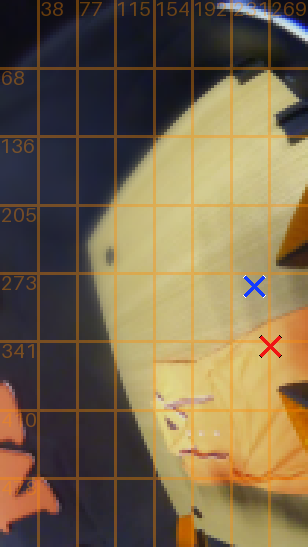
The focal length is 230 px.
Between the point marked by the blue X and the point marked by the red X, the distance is 3.5 inches.
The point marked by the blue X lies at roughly 11.5 inches from the camera.
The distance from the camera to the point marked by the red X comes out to 10.4 inches.
